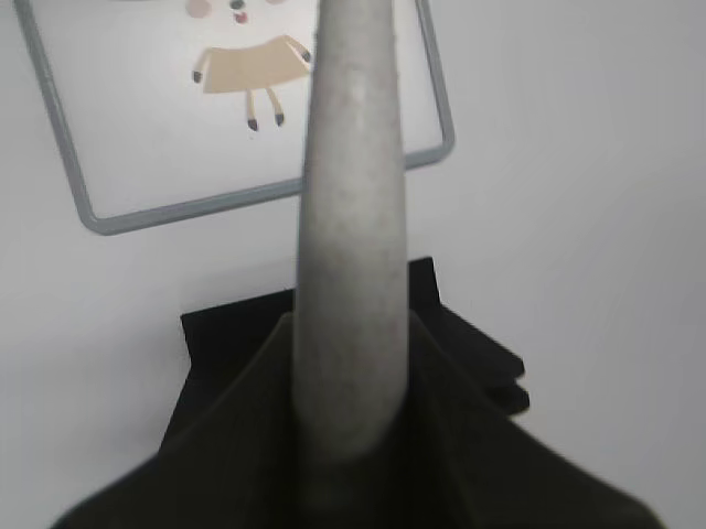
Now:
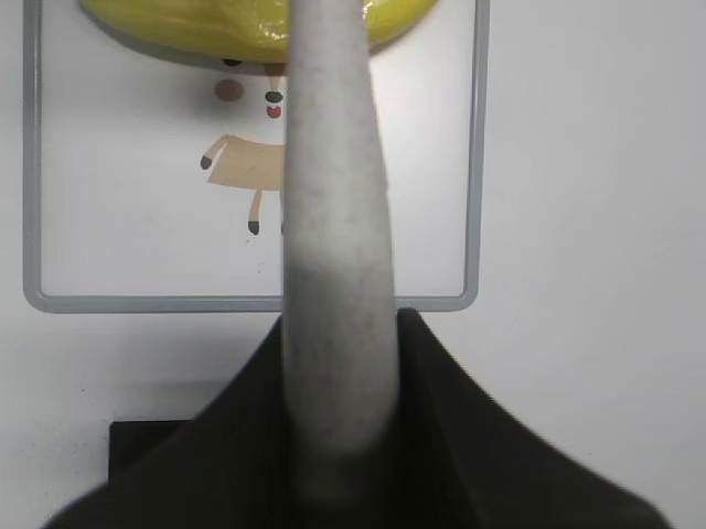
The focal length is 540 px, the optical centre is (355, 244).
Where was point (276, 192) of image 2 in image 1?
[265, 89]
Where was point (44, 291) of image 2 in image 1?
[96, 215]
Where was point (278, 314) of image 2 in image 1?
[292, 196]
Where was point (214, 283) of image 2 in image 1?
[232, 180]
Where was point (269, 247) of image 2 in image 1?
[271, 141]
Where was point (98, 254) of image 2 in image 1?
[130, 176]
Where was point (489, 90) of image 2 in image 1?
out of view
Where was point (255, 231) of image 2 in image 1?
[255, 128]
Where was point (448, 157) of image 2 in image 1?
[403, 22]
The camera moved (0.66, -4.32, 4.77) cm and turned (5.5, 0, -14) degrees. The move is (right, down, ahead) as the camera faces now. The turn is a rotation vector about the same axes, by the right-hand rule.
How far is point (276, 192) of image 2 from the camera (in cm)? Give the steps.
In image 1: (265, 89)
Lens distortion: small
Corrected for the turn = (265, 89) rotated by (-5.5, 0, 14) degrees = (300, 127)
Shift in y = 127 − 192 = -65 px
Pixels from centre = 127 − 244 = -117 px
Depth = (focal length × move down − pixels from centre × move ahead) ÷ shift = (540 × (-4.32) − (-117) × 4.77) ÷ (-65) = (-2332.8 − (-558.09)) ÷ (-65) = -1774.71 ÷ (-65) = 27.3 cm
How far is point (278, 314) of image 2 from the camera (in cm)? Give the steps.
In image 1: (292, 196)
Lens distortion: small
Corrected for the turn = (292, 196) rotated by (-5.5, 0, 14) degrees = (299, 234)
Shift in y = 234 − 314 = -80 px
Pixels from centre = 234 − 244 = -10 px
Depth = (focal length × move down − pixels from centre × move ahead) ÷ shift = (540 × (-4.32) − (-10) × 4.77) ÷ (-80) = (-2332.8 − (-47.7)) ÷ (-80) = -2285.1 ÷ (-80) = 28.6 cm
